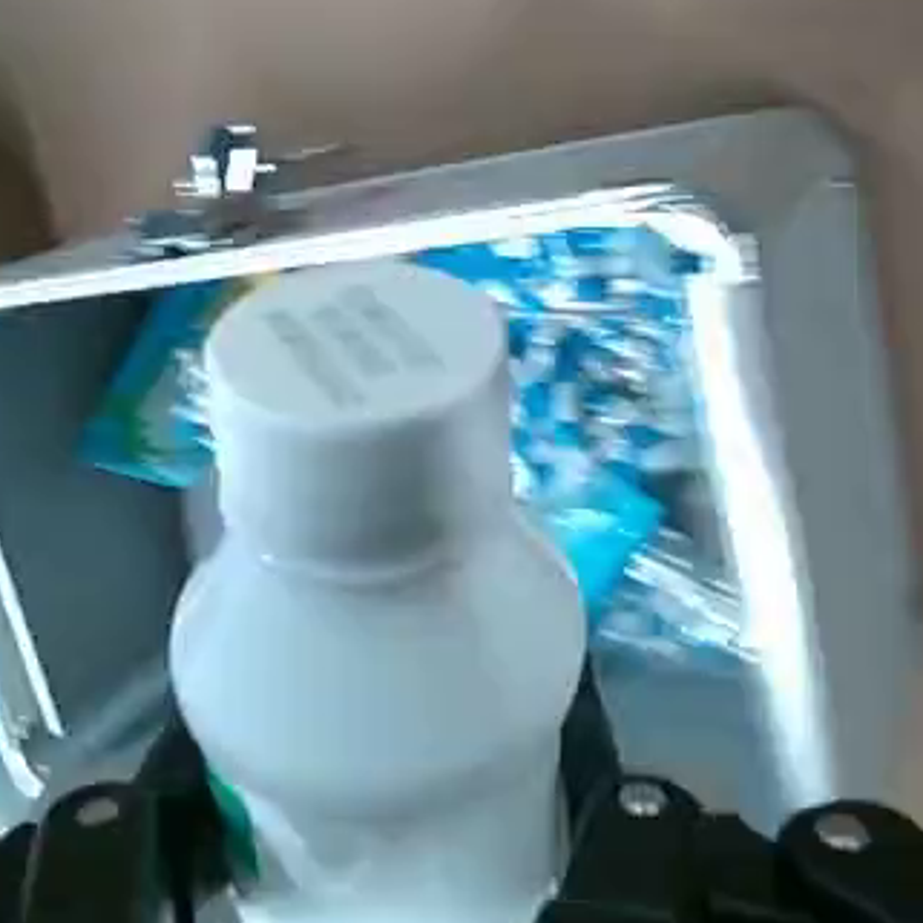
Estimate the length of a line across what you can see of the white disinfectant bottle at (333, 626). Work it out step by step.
Real size ≈ 4.3 cm
Edge pixels: (173, 626), (585, 626)
Size in pixels = 585 − 173 = 412 px
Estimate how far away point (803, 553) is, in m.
0.205
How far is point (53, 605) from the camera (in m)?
0.348
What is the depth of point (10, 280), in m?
0.285
